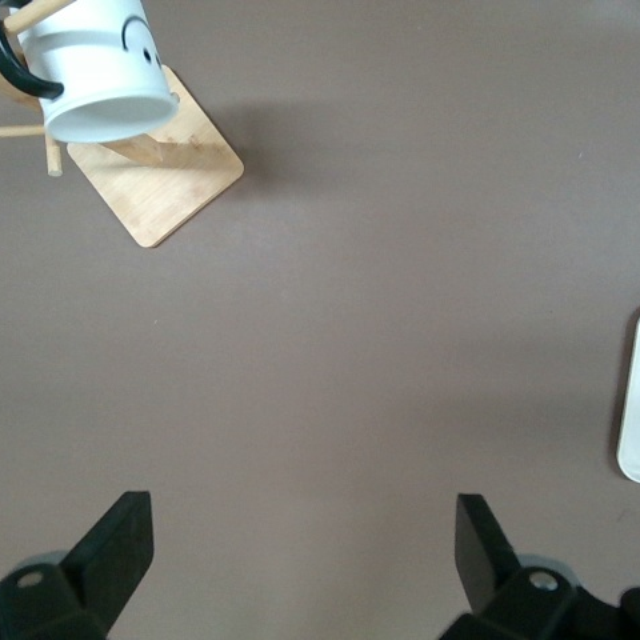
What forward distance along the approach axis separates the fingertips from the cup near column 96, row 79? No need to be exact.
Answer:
Roughly 18 cm
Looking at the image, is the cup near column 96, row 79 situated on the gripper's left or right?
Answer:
Left
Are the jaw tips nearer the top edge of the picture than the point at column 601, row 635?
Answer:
Yes
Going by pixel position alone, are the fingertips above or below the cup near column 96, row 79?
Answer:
Below
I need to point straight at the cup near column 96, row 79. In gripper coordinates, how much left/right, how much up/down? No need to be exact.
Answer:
14 cm to the left and 20 cm up
